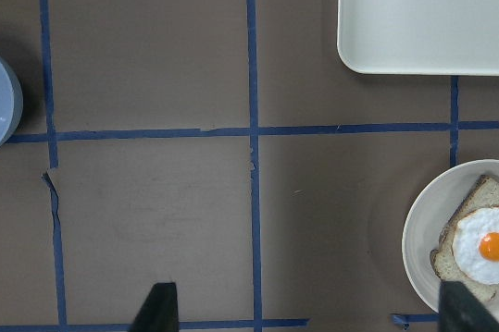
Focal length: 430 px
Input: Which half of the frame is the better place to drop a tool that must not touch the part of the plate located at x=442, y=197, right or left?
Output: left
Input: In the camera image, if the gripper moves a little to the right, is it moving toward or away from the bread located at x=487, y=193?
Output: toward
